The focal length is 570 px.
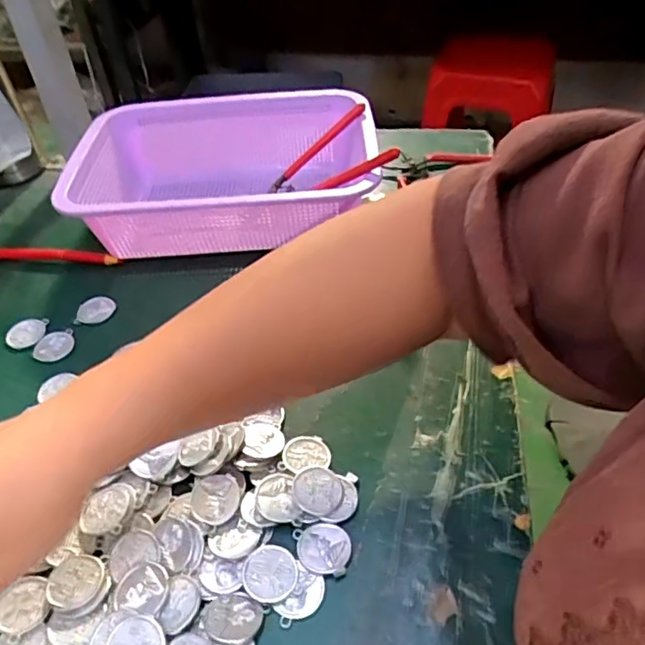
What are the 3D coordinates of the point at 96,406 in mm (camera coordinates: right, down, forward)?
(-97, 36, 244)

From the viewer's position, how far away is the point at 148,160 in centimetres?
58.1

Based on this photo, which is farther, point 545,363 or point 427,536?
point 427,536

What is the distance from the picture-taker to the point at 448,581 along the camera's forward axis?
29.8cm

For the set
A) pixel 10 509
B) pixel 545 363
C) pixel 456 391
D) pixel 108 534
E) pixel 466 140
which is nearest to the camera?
pixel 10 509

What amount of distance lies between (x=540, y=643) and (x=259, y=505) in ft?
0.527

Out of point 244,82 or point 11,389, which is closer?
point 11,389

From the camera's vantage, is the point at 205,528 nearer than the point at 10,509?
No

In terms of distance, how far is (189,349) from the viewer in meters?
0.253

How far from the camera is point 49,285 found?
0.481m

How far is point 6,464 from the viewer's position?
0.238 m

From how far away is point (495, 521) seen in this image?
322mm

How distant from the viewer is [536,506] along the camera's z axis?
1.072m

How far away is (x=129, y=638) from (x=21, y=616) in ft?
0.227

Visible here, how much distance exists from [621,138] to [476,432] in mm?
198

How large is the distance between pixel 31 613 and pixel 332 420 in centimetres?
19.7

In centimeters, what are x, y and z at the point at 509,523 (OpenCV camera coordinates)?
(10.5, 11.3, 32.1)

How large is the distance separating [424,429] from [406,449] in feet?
0.062

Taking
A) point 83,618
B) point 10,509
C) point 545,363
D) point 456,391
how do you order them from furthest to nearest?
point 456,391 > point 83,618 > point 545,363 > point 10,509

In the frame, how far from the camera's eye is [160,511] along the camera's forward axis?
0.335 metres

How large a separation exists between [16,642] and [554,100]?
78.95 inches

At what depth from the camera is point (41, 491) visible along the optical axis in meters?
0.239

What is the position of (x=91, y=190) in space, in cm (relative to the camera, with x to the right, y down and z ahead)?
(-20.1, -11.5, 49.5)
